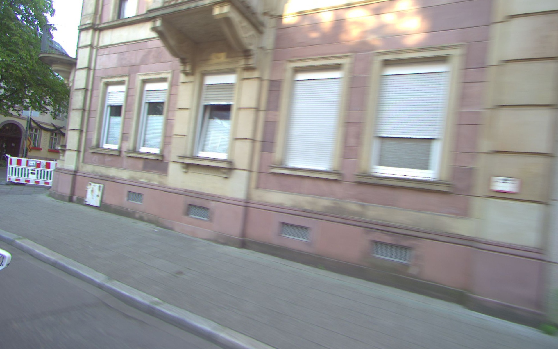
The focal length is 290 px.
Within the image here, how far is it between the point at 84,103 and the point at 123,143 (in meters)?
2.18

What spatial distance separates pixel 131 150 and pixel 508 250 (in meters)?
8.15

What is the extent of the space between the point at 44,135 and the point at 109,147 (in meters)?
30.5

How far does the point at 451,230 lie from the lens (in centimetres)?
419

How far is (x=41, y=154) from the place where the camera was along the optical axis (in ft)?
101

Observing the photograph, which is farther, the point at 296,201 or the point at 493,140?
the point at 296,201

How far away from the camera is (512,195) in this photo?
3.82m

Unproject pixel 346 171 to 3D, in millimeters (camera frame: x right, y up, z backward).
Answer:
(1161, 188, -5006)

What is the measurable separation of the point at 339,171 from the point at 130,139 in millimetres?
5738

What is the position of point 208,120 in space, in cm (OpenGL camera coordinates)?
(-170, 139, -675)

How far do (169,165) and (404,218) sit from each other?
5277 mm

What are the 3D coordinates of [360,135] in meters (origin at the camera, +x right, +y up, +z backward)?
(1.38, 0.78, -4.93)

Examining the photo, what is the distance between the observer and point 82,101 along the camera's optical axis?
8.58 m

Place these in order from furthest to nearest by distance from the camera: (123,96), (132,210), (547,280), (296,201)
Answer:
(123,96), (132,210), (296,201), (547,280)

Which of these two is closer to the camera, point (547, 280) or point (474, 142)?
point (547, 280)

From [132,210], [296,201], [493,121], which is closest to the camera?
[493,121]

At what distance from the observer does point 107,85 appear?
8499mm

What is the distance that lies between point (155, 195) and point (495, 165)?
6.71 metres

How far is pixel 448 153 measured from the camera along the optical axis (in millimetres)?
4307

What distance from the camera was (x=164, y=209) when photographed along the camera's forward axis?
6.66 meters

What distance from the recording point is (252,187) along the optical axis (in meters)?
5.79

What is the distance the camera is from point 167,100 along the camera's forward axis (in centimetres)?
713
